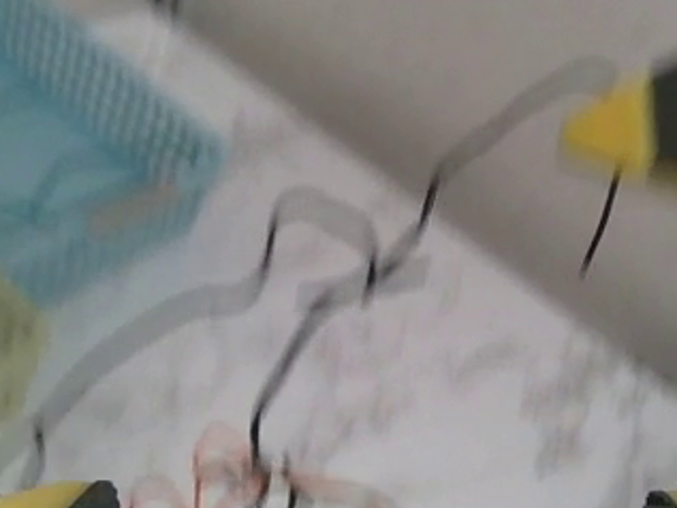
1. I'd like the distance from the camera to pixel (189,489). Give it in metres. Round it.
~0.52 meters
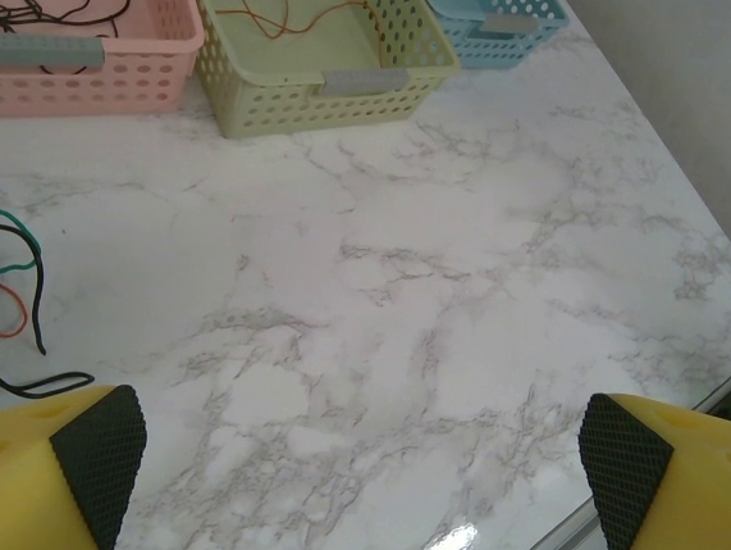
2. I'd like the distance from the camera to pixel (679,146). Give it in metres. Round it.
~0.75 meters
